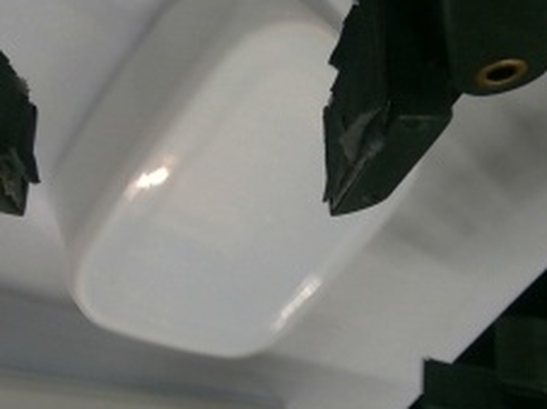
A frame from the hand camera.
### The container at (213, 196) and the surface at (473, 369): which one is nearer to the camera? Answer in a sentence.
The closer one is the container at (213, 196).

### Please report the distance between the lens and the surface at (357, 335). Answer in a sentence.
I'd estimate 0.399 m.

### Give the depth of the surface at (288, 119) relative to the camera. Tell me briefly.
Approximately 0.171 m.

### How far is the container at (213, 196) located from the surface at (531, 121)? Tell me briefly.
0.269 m or so.

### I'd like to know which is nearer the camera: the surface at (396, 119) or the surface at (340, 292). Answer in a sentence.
The surface at (396, 119) is nearer.

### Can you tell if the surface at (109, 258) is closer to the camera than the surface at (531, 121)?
Yes.

